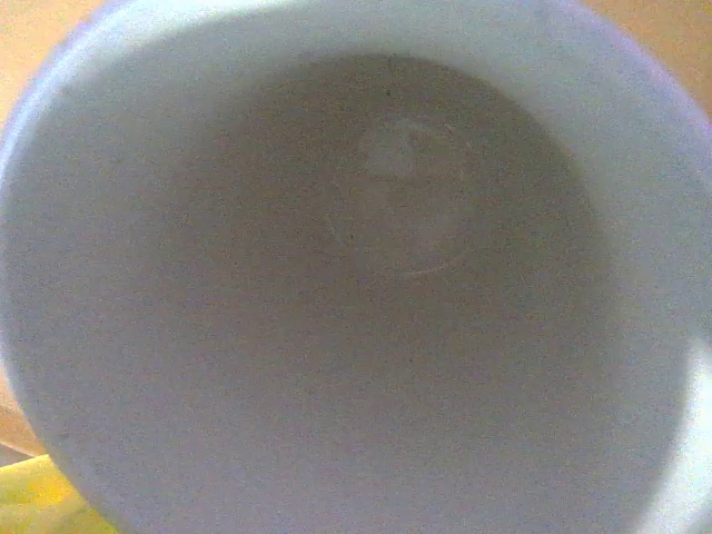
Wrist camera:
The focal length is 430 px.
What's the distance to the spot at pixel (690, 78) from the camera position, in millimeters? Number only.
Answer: 112
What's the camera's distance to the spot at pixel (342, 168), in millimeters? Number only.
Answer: 135
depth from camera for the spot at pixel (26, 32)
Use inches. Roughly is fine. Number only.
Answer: 6
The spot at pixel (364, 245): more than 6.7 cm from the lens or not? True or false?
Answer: true
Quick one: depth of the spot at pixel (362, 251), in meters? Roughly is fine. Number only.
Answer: 0.15
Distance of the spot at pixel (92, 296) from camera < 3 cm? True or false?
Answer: false
